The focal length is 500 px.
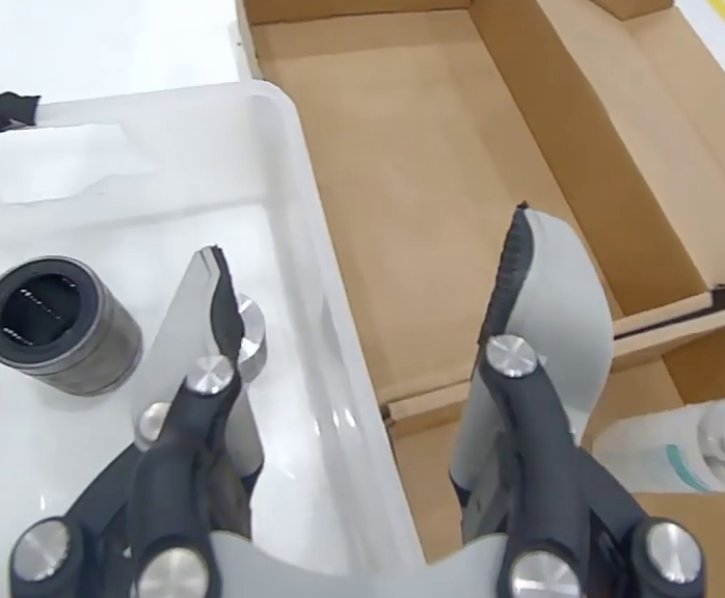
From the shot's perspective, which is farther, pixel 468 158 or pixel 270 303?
pixel 468 158

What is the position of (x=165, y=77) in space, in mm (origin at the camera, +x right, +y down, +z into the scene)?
(-148, -163, 354)

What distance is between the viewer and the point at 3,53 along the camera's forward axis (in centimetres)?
34.3

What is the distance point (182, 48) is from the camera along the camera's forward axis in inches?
14.37

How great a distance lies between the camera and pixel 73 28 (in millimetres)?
358

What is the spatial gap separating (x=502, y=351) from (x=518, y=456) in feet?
0.07

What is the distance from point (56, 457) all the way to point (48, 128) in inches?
6.51

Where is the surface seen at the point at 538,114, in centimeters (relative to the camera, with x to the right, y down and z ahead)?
(13.4, -14.3, 36.6)

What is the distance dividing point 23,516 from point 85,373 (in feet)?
0.27

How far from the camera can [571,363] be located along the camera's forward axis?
3.81 inches

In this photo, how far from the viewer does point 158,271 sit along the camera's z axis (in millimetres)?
302

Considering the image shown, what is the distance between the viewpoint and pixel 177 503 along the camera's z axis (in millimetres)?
71

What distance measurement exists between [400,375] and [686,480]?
152mm

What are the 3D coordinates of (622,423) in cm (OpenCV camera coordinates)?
(14.5, 7.1, 27.9)

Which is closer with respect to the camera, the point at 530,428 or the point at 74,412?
the point at 530,428

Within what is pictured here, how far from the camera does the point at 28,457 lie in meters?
0.26

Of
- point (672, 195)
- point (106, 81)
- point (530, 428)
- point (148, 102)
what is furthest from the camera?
point (106, 81)

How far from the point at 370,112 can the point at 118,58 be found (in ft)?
0.62

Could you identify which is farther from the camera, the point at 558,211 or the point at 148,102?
the point at 558,211

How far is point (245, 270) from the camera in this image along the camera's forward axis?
31.1 centimetres

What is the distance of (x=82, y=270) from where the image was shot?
8.92 inches

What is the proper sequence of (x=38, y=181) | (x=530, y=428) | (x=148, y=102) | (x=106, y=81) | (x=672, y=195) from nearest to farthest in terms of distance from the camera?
1. (x=530, y=428)
2. (x=148, y=102)
3. (x=38, y=181)
4. (x=672, y=195)
5. (x=106, y=81)

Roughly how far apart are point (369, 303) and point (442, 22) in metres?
0.27
